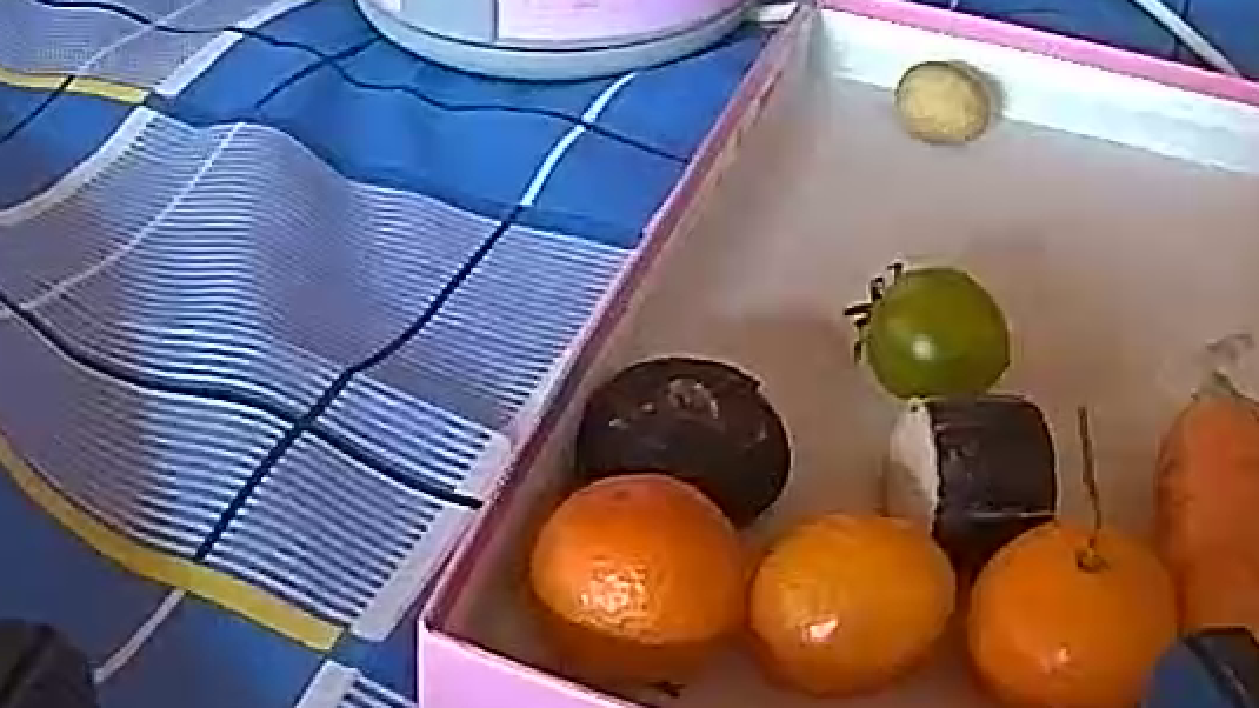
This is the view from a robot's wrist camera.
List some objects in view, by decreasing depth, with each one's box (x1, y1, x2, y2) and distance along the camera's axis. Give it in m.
small yellow-green fruit: [894, 59, 998, 146]; 0.429 m
green tomato: [852, 266, 1012, 400]; 0.318 m
dark purple fruit: [572, 355, 793, 527]; 0.287 m
orange fruit: [748, 513, 958, 696]; 0.244 m
orange fruit: [529, 473, 748, 687]; 0.240 m

